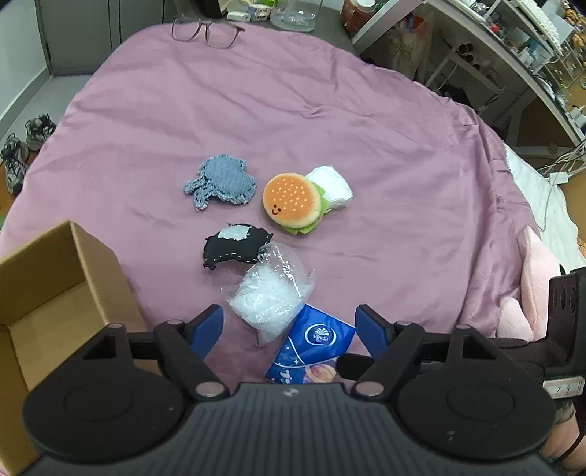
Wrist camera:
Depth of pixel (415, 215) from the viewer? I'd estimate 29.8 cm.
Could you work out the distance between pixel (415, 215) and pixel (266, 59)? Around 31.9 cm.
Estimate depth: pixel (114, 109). Roughly 25.4 cm.
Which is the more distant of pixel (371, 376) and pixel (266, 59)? Pixel (266, 59) is further away.
